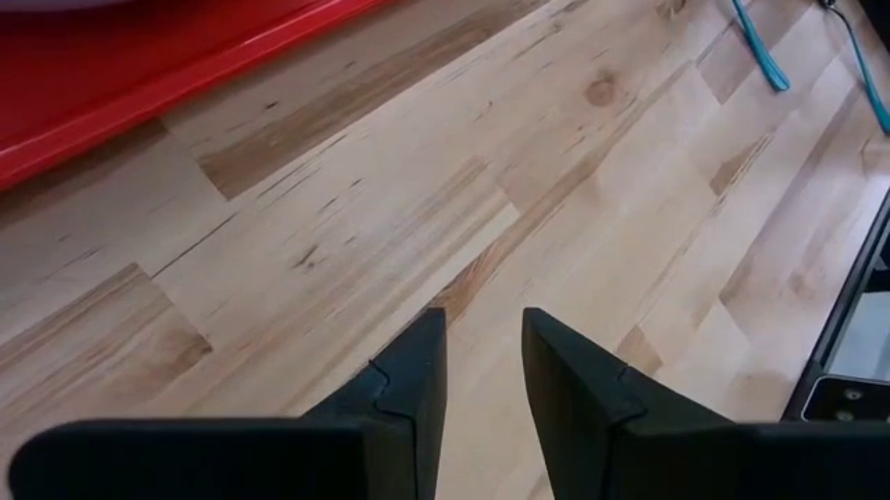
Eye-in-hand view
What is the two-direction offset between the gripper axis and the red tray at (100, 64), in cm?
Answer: 14.5 cm to the left, then 6.5 cm up
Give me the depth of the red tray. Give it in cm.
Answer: 17.2 cm
